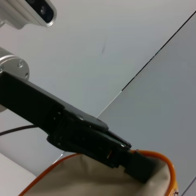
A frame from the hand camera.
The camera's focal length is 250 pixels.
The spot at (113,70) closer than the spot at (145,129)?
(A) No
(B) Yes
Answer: A
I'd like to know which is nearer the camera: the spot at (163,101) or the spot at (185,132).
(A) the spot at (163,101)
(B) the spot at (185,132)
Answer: B
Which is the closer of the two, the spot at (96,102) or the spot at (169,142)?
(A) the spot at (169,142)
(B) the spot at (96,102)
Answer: A
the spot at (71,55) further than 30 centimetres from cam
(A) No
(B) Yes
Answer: B
